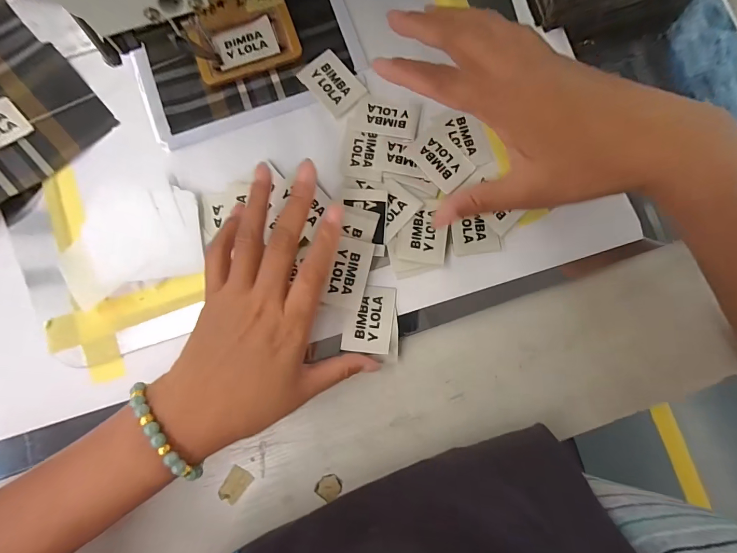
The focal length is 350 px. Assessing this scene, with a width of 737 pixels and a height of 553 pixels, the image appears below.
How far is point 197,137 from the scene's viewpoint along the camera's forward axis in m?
0.281

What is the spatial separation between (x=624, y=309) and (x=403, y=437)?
0.656ft

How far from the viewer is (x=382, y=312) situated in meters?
0.259

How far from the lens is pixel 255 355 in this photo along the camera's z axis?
0.213m

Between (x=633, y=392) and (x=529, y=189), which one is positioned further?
(x=633, y=392)

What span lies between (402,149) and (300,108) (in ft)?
0.290

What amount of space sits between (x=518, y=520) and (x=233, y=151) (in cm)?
29.6

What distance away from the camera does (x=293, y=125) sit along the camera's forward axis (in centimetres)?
28.0

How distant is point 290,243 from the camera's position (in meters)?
0.214

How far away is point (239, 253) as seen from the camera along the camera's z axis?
22.1 cm

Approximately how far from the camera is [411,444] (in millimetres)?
270

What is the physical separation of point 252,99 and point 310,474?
0.967 feet

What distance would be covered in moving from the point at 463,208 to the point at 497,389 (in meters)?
0.147

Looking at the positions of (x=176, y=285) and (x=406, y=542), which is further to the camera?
(x=176, y=285)

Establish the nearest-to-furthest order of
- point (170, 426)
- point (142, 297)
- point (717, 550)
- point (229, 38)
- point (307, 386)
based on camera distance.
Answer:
point (717, 550), point (170, 426), point (307, 386), point (142, 297), point (229, 38)

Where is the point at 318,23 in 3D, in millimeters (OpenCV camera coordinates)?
(-40, -207, 290)

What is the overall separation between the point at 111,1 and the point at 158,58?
4.01 inches

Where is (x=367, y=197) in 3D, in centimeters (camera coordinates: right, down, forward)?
(0.0, -5.9, 26.7)

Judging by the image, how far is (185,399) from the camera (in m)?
0.210

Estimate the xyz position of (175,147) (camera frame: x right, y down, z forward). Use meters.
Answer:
(-0.151, -0.101, 0.278)

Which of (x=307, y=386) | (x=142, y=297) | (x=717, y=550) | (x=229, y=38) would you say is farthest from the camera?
(x=229, y=38)

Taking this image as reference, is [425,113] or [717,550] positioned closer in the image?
[717,550]

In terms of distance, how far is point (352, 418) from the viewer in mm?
272
